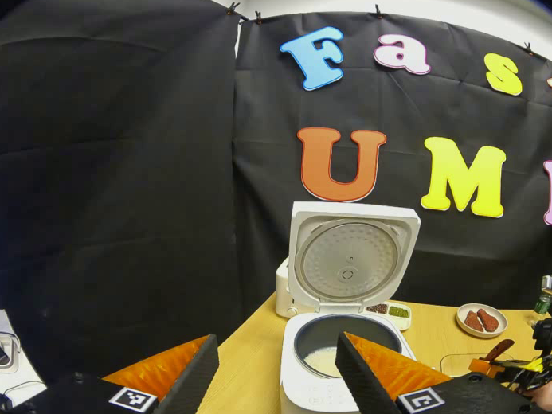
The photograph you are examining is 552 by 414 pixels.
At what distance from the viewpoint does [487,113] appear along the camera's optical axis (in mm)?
627

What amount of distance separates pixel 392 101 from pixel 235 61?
2.139ft

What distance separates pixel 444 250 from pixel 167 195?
941 millimetres

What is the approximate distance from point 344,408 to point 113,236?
70.2cm

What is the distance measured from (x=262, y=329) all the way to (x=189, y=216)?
1.528 feet

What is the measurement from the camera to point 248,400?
32.3 cm

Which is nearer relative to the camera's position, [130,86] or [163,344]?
[130,86]

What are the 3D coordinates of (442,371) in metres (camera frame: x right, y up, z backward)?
(0.368, -0.403, -0.355)

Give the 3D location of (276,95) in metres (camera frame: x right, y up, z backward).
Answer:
(-0.005, 0.491, -0.894)

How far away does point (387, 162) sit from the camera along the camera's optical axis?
0.80 meters

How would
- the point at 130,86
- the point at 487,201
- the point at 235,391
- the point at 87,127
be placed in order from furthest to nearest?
1. the point at 487,201
2. the point at 130,86
3. the point at 87,127
4. the point at 235,391

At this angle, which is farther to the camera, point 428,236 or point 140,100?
point 428,236

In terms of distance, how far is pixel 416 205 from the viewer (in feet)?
2.54

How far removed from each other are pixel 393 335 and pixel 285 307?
325 mm

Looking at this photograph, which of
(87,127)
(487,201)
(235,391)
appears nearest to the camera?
(235,391)

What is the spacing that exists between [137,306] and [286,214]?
2.069 ft

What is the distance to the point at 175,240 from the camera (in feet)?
2.52

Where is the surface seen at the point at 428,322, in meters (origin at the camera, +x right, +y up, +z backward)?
(0.435, -0.364, -0.561)

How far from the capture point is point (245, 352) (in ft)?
1.56

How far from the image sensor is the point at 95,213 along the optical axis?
56.8 cm

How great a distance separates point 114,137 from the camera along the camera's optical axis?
0.58 meters

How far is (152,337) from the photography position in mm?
687
